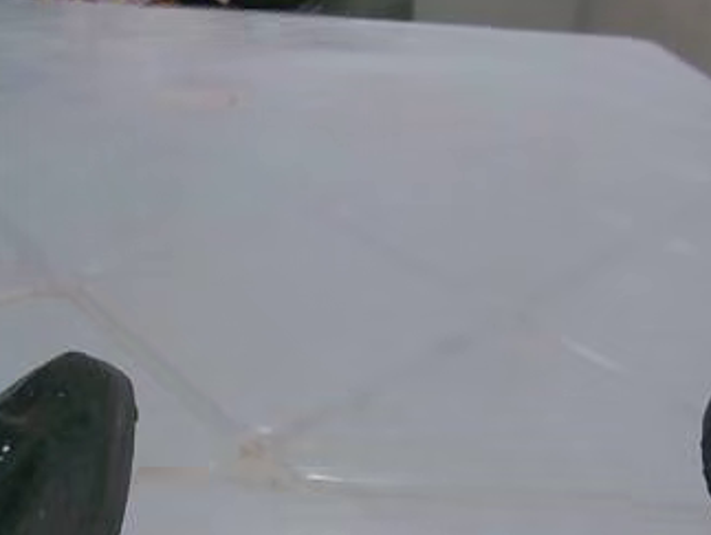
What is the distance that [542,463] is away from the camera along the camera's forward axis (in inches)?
8.30

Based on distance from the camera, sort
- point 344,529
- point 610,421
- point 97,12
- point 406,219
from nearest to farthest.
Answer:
1. point 344,529
2. point 610,421
3. point 406,219
4. point 97,12

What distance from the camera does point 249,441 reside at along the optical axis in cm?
21.0

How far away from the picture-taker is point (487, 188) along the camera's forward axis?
413mm

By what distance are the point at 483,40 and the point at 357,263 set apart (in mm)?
552

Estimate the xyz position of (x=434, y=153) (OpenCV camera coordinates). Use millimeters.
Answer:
(40, -57, 462)

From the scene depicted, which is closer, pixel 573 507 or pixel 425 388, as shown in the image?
pixel 573 507

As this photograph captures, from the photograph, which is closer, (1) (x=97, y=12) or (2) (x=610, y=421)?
(2) (x=610, y=421)

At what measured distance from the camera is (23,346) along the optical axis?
242 millimetres

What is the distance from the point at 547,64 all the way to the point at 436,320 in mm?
517

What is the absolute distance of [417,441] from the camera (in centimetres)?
21.5

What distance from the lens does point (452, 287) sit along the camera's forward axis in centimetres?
30.5

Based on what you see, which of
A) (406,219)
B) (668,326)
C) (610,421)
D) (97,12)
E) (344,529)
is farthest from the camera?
(97,12)

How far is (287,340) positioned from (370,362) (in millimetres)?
26

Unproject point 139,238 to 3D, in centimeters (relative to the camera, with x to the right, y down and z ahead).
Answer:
(-7.8, -1.0, 32.0)

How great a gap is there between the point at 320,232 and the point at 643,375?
137 millimetres

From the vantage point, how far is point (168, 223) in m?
0.34

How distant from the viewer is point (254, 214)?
353 mm

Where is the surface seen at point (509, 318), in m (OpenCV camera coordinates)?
(0.049, 0.017, 0.284)

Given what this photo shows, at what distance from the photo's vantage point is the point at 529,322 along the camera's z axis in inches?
11.16

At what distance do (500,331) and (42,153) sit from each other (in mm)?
241

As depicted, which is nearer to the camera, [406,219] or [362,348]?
[362,348]

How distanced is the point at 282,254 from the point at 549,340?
0.10 meters
